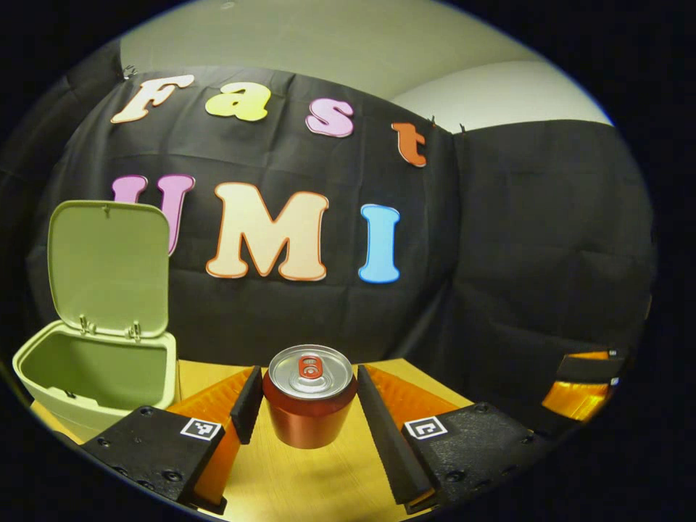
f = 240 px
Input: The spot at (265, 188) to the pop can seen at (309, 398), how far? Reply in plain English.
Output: They're about 64.4 centimetres apart.
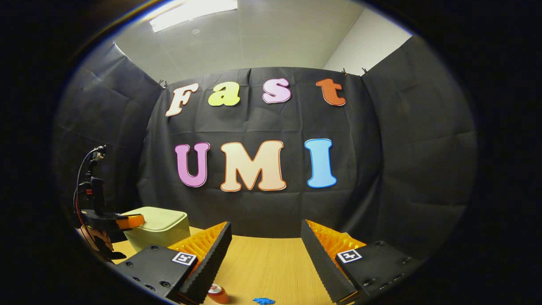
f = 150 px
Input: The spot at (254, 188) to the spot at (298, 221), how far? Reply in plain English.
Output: They're about 31.3 centimetres apart.
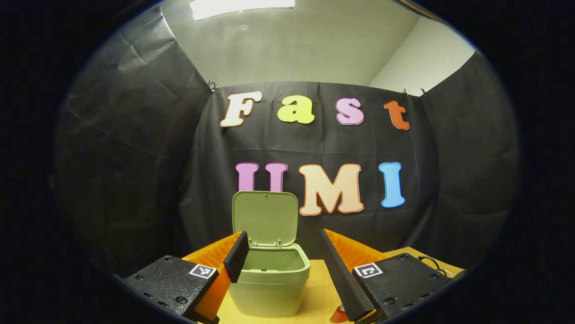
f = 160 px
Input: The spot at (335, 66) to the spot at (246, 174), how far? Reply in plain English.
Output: They're about 206.9 centimetres apart.
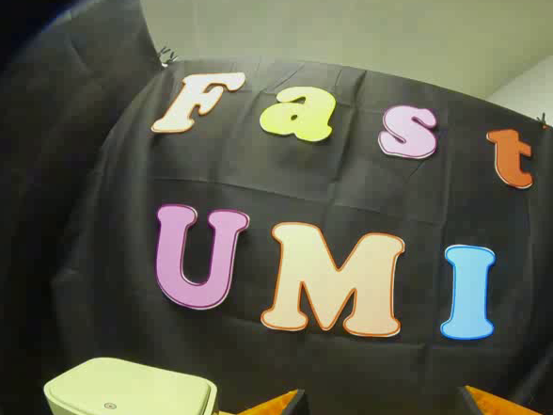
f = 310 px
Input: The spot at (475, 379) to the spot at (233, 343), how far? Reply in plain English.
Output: They're about 65.1 centimetres apart.
